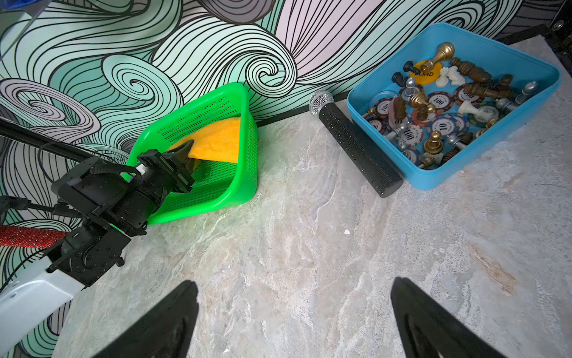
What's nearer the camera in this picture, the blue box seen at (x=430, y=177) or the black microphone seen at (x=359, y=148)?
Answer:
That's the blue box.
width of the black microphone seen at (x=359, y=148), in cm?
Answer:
Roughly 4.1 cm.
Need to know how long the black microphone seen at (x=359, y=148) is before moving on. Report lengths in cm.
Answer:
Around 21.5 cm, longest side.
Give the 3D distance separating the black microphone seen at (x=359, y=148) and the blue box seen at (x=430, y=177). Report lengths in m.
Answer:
I'd say 0.100 m.
